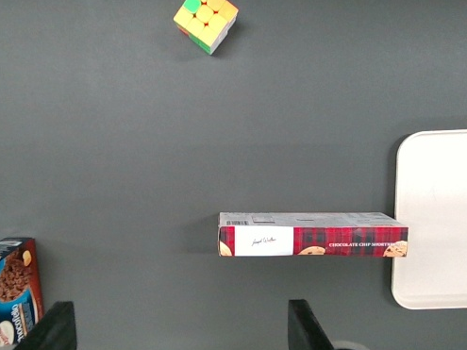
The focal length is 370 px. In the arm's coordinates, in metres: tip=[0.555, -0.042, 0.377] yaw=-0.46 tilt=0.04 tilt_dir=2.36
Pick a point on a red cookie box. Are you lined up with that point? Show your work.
Red cookie box: at (313, 235)
Spot straight below the gripper: (205, 181)
Offset right in the image: about 0.136 m
Offset up in the image: about -0.056 m
Image right, in the arm's axes = (cos(yaw), sin(yaw)) = (cos(-0.46), sin(-0.46)) = (0.896, -0.444)
Image up, in the arm's axes = (-sin(yaw), cos(yaw)) = (0.444, 0.896)
Move = offset right * image right + offset up * image up = 0.136 * (0.896, -0.444) + (-0.056) * (0.444, 0.896) = (0.097, -0.111) m
New position = tip + move = (0.555, -0.042) + (0.097, -0.111) = (0.652, -0.153) m
Distance to move = sqrt(0.097^2 + (-0.111)^2) = 0.147 m
Lined up (within 0.02 m)? 0.147 >= 0.02, so no
